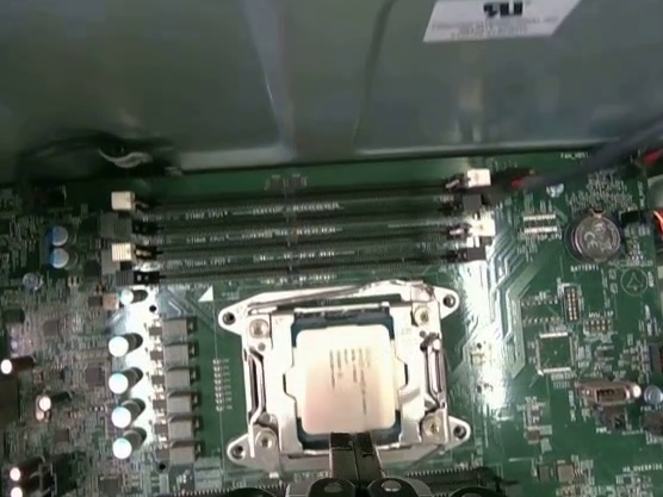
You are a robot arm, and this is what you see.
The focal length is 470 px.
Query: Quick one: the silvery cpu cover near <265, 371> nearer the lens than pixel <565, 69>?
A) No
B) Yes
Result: A
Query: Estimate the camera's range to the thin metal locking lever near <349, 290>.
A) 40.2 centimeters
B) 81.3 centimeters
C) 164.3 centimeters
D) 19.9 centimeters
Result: D
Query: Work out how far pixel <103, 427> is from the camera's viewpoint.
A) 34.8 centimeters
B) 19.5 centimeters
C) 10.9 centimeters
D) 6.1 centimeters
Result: B
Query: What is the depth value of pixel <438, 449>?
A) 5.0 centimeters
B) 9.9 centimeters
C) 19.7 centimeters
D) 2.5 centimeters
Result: C
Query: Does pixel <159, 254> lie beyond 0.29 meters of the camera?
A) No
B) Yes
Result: A
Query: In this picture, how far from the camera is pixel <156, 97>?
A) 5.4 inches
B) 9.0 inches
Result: A
